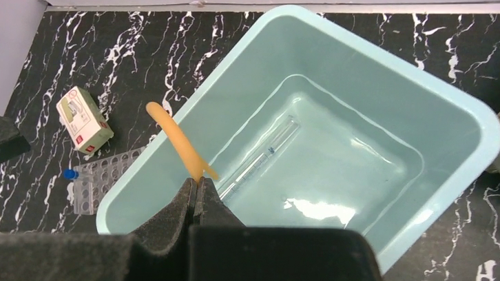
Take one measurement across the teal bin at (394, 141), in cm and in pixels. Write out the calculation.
Physical size ~ 21.4 cm
Edge pixels: (206, 79), (447, 207)
Size in pixels = sqrt((447 - 206)**2 + (207 - 79)**2) = 273 px
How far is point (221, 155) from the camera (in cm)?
38.1
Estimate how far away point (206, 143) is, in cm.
34.4
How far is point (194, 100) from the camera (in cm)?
28.8
